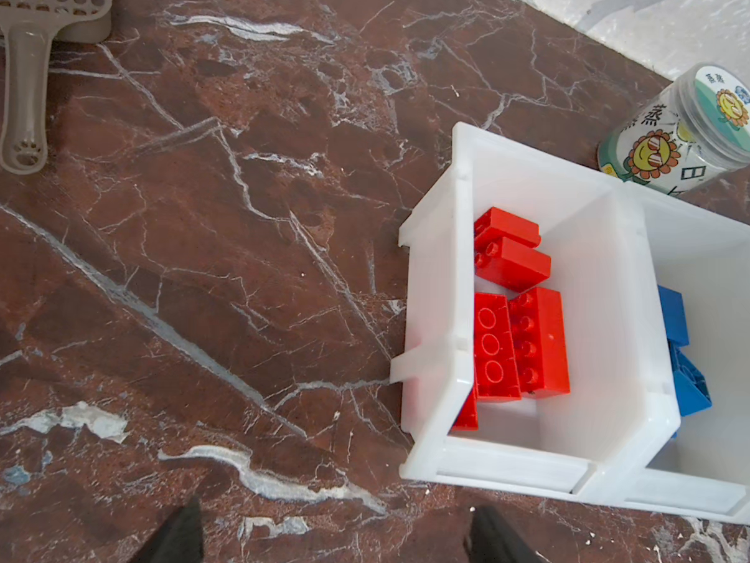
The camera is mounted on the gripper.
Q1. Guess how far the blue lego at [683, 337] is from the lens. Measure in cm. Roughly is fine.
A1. Approximately 30 cm.

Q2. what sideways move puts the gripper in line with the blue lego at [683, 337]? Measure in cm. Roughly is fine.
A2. Roughly 25 cm right for the blue lego at [683, 337].

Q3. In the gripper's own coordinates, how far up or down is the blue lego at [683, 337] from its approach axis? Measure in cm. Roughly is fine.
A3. The up/down move of the end effector in its own frame that lines it up with the blue lego at [683, 337] is 8 cm down.

